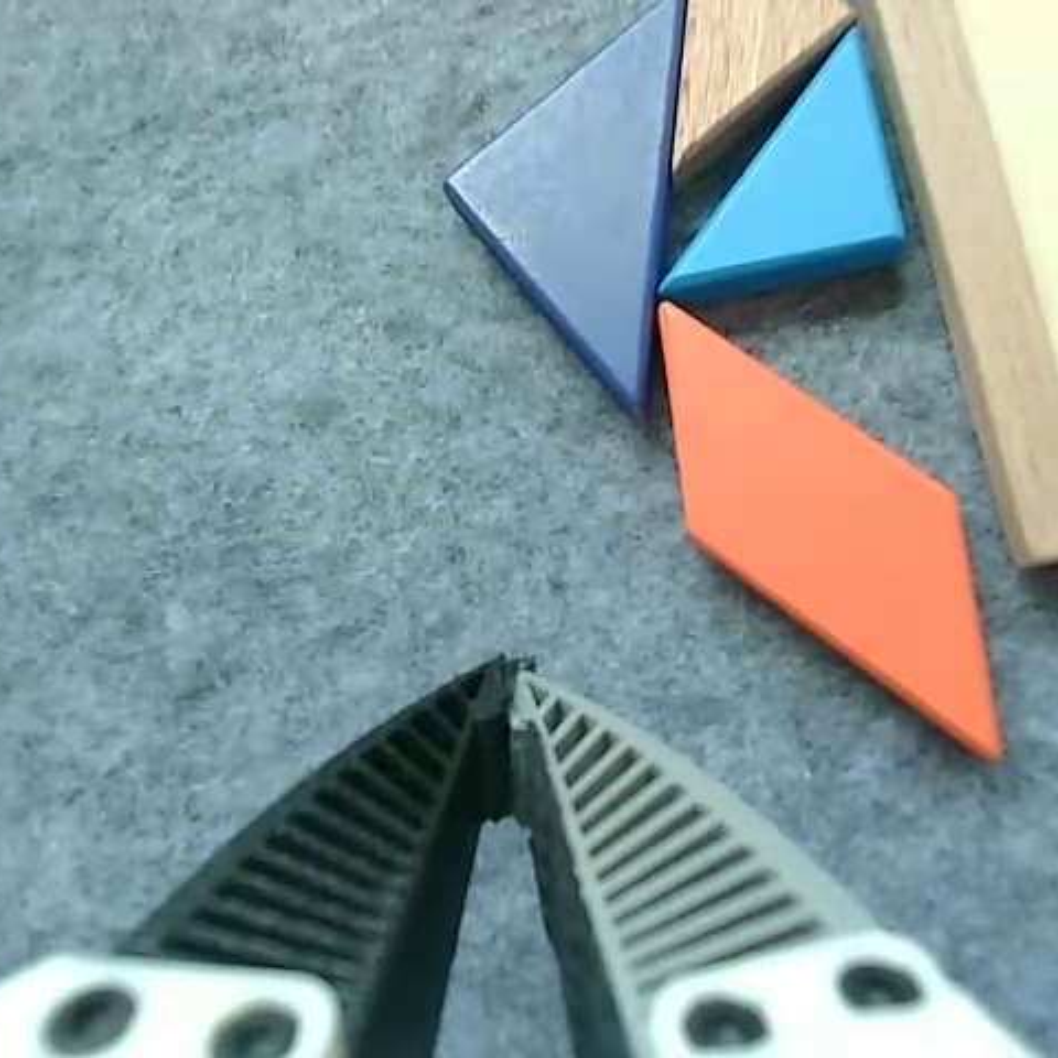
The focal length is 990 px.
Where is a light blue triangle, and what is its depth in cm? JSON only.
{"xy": [801, 199], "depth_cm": 13.9}
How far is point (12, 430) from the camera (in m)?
0.172
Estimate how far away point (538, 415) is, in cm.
15.3
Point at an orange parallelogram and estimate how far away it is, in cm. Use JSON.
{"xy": [832, 530], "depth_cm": 13.2}
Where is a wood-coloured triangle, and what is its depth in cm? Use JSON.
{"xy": [743, 69], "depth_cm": 14.4}
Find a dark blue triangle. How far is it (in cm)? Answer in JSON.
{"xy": [578, 212], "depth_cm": 14.5}
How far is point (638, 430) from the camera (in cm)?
14.9
